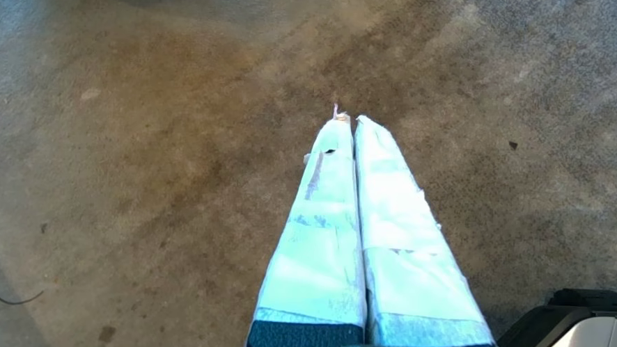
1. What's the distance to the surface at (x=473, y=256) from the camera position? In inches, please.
The camera is 24.6 in from the surface at (x=473, y=256).
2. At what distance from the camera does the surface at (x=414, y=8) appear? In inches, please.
That's 26.9 in.
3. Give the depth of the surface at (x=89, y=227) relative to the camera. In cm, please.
Depth: 63.5 cm.
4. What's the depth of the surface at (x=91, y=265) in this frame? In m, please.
Around 0.627 m.
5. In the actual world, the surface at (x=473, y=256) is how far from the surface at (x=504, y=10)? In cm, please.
Roughly 38.0 cm in a straight line.
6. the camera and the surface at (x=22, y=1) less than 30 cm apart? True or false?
false
